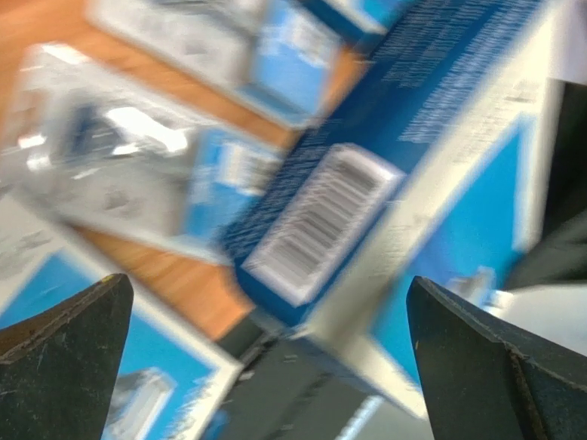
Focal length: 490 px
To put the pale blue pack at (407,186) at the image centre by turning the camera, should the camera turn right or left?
Right.
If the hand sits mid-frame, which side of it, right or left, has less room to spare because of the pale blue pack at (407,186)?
Right.
